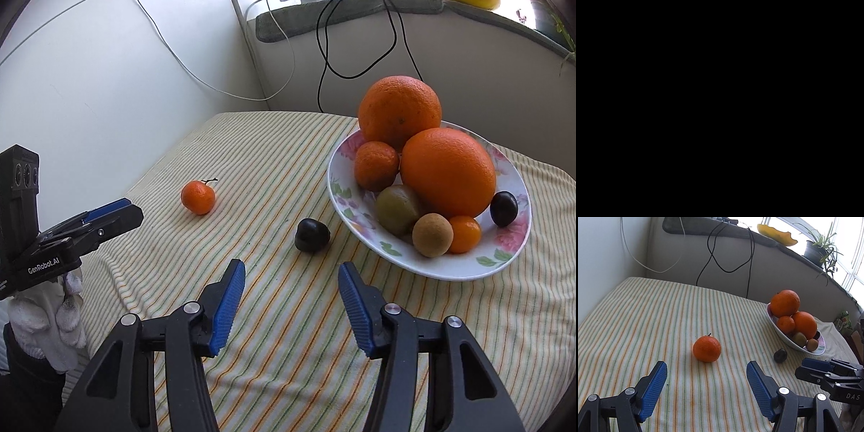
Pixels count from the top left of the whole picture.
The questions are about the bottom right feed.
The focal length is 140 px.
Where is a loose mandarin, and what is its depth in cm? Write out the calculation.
Pixel: (706, 349)
Edges: (697, 339), (717, 359)
Apparent span = √((717 − 697)² + (359 − 339)²) = 28 px
Actual span ≈ 3.7 cm
Depth = focal length × actual span ÷ apparent span = 140 × 3.7 ÷ 28 = 18.5 cm
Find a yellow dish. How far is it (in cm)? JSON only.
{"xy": [776, 235], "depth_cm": 41.6}
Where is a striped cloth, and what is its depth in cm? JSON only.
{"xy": [641, 323], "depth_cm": 21.3}
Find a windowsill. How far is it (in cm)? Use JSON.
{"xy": [732, 230], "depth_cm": 39.9}
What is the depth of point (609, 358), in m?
0.15
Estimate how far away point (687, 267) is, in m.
0.49
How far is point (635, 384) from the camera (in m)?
0.14
